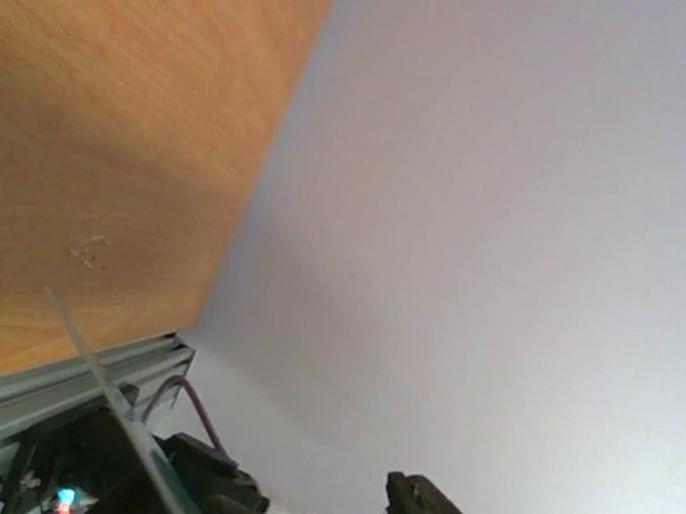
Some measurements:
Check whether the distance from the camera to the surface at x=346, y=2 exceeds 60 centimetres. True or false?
True.

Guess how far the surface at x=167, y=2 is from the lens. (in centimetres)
35.4 centimetres.

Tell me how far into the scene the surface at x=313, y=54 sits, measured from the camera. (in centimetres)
79.0 centimetres.

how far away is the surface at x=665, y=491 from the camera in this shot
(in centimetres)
73.1 centimetres.

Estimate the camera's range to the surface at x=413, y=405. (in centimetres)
76.2 centimetres.

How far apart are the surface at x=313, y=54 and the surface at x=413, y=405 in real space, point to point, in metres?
0.438 metres.

